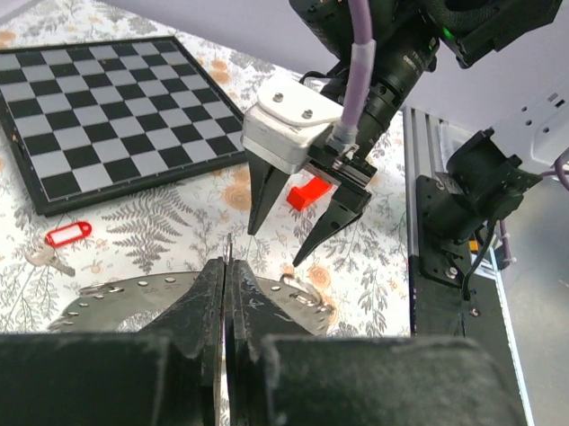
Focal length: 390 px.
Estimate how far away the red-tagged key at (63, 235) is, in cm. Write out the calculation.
Real span ≈ 4.7 cm
Endpoints: (46, 241), (90, 227)
Apparent span = √((90 - 46)² + (241 - 227)²) = 46 px
Depth = focal length · real span / apparent span = 390 · 4.7 / 46 = 39.8 cm
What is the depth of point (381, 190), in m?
0.584
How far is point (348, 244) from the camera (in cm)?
49.8
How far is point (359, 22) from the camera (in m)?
0.186
